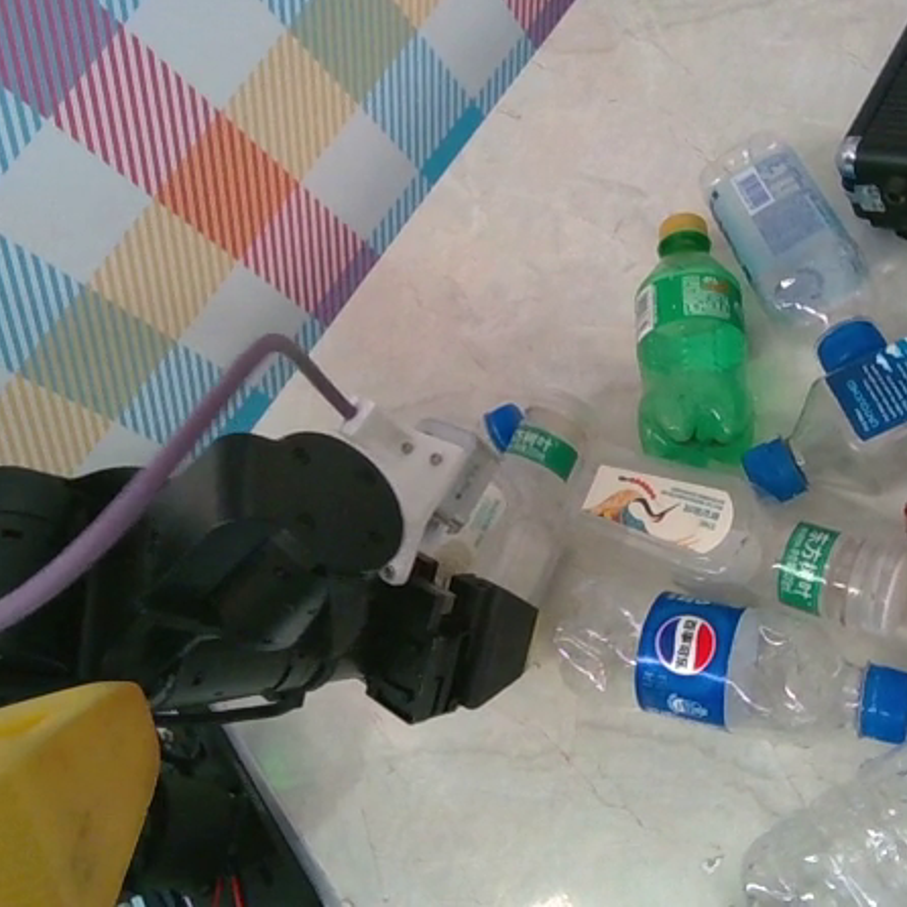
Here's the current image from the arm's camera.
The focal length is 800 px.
Q: For moving the green bottle @ x=692, y=342 to the blue-capped bottle @ x=714, y=663, state the direction in the image: up or down.
A: down
B: up
A: A
Q: Move the blue-capped bottle @ x=714, y=663, not the camera: which way, horizontally, gets it centred in the image?
A: left
B: right
A: A
Q: gripper too close to the green bottle @ x=692, y=342. which way should it move sideways, left or right?
A: right
B: left
A: B
